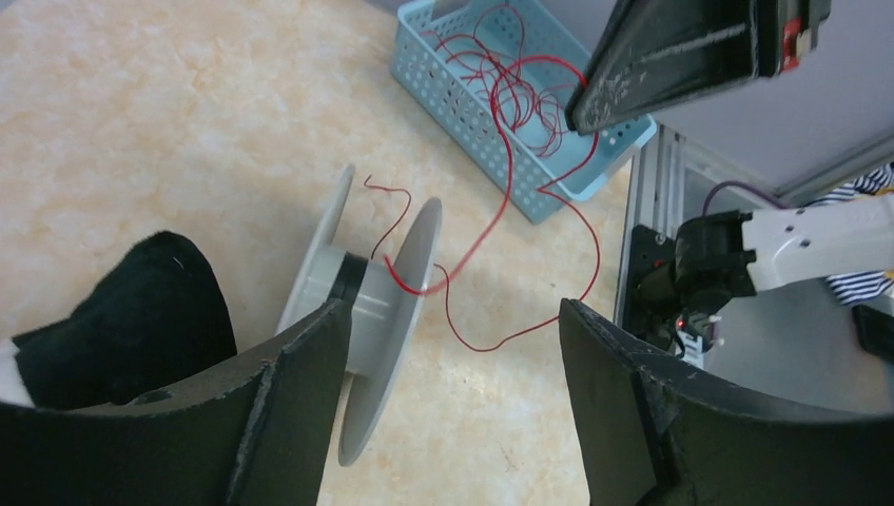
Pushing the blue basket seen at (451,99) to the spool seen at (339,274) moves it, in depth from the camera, closer
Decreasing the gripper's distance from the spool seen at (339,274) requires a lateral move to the left.
